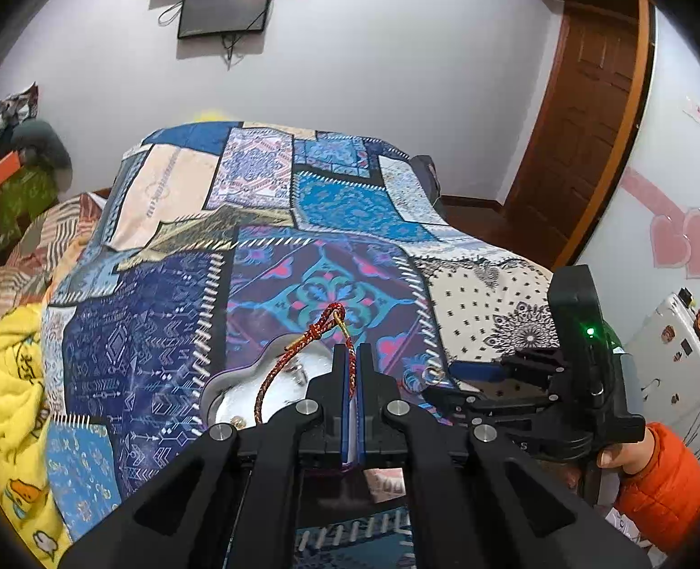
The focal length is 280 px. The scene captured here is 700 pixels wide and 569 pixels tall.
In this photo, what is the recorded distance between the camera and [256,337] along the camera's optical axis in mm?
212

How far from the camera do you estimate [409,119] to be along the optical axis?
1.379m

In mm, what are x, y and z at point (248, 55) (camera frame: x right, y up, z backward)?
(-473, 1050, -887)

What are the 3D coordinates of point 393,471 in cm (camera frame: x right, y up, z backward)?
(3.0, -13.1, -16.2)

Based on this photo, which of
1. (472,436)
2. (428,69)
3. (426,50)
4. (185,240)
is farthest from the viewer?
(428,69)

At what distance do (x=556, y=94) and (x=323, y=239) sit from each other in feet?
7.130

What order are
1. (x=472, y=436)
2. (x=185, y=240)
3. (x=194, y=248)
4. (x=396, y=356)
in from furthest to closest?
(x=185, y=240)
(x=194, y=248)
(x=396, y=356)
(x=472, y=436)

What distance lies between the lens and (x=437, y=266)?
1.060ft

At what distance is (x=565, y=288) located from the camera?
0.114 m

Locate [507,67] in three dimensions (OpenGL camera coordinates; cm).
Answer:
(104.7, 144.7, -120.0)

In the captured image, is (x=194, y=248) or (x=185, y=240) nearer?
(x=194, y=248)

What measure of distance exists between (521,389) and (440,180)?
1.815 meters

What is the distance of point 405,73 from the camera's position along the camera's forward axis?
1161 mm

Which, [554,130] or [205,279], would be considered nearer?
[205,279]

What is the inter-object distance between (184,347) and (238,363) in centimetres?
4.7

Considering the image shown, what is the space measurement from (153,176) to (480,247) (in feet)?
2.095

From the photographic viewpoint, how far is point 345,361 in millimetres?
112

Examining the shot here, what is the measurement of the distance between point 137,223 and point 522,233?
2.256m

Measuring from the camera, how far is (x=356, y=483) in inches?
5.86

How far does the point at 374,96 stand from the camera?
1.230m

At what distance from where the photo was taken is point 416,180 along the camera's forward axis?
713 millimetres

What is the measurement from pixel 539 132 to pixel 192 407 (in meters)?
2.337

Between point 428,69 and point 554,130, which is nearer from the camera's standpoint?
point 428,69
